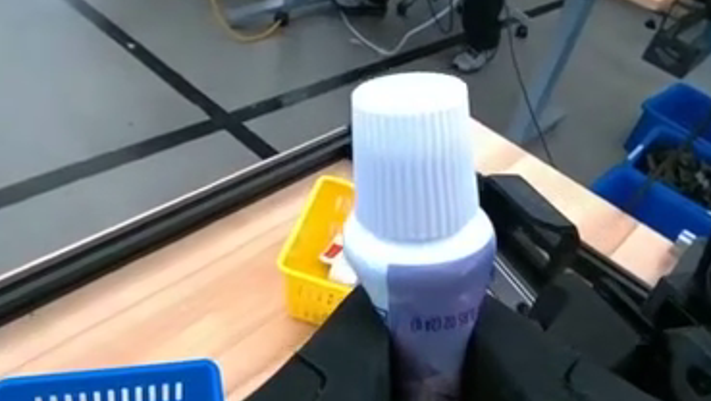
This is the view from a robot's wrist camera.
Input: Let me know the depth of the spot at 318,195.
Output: About 477 millimetres.
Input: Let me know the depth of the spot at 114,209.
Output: About 1682 millimetres.
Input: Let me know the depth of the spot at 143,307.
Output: About 432 millimetres.
